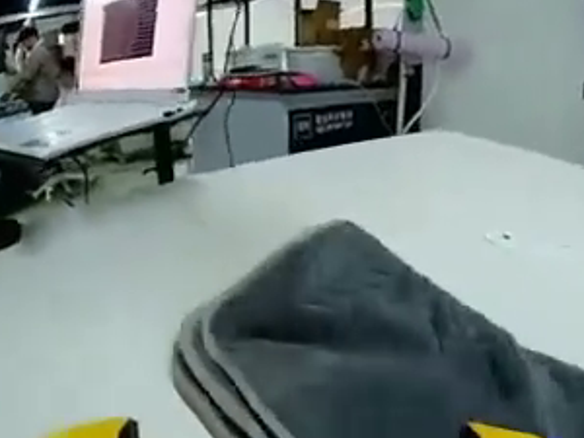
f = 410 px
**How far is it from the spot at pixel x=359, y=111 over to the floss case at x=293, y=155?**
no floss case in view

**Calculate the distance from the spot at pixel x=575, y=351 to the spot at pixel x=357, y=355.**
0.189 meters

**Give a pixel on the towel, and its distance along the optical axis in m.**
x=435, y=394, 0.210 meters

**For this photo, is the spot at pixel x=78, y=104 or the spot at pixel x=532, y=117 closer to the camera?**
the spot at pixel x=78, y=104

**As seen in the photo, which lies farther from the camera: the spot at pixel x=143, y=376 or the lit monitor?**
the lit monitor

